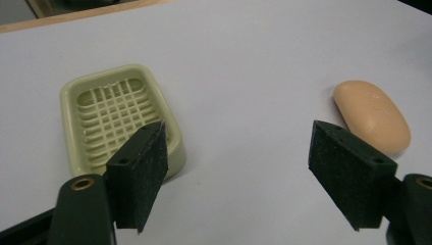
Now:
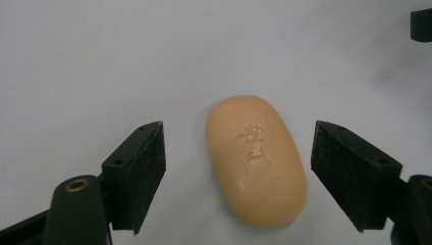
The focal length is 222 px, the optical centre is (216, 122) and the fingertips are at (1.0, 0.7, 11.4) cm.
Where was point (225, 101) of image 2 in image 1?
[345, 82]
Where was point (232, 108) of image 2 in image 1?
[353, 86]
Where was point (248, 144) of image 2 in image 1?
[371, 102]
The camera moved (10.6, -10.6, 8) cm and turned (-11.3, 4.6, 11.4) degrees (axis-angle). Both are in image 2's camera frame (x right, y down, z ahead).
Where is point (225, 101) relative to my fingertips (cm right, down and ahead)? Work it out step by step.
Same point in image 1: (345, 82)
Lens distortion: small
Without the rotation = (345, 82) rotated by (11.3, -4.6, -11.4) degrees = (315, 13)
Parallax in x = 315 − 225 = 90 px
Pixels from centre = 315 − 216 = 99 px
Depth = (focal length × move right − pixels from centre × move ahead) ÷ parallax = (222 × 10.6 − 99 × 8) ÷ 90 = (2353.2 − 792) ÷ 90 = 1561.2 ÷ 90 = 17.3 cm
Right of the camera = (x − centre x) × depth ÷ focal length = (225 − 216) × 17.3 ÷ 222 = 0.7 cm
Down from the camera = (y − centre y) × depth ÷ focal length = (101 − 122) × 17.3 ÷ 222 = -1.6 cm
Offset = (right, down, depth) − fingertips = (0.7, -1.6, 17.3) − (1.0, 0.7, 11.4) = (-0.3, -2.3, 5.9) cm
If I closed now, would that point be between the fingertips? no
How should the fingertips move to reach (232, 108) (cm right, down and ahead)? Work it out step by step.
Same point in image 1: (353, 86)
Lens distortion: small
Without the rotation = (353, 86) rotated by (11.3, -4.6, -11.4) degrees = (323, 16)
Parallax in y = 16 − 108 = -92 px
Pixels from centre = 16 − 122 = -106 px
Depth = (focal length × move down − pixels from centre × move ahead) ÷ parallax = (222 × (-10.6) − (-106) × 8) ÷ (-92) = (-2353.2 − (-848)) ÷ (-92) = -1505.2 ÷ (-92) = 16.4 cm
Right of the camera = (x − centre x) × depth ÷ focal length = (232 − 216) × 16.4 ÷ 222 = 1.2 cm
Down from the camera = (y − centre y) × depth ÷ focal length = (108 − 122) × 16.4 ÷ 222 = -1.0 cm
Offset = (right, down, depth) − fingertips = (1.2, -1.0, 16.4) − (1.0, 0.7, 11.4) = (0.2, -1.7, 5.0) cm
If I closed now, would that point be between the fingertips? no
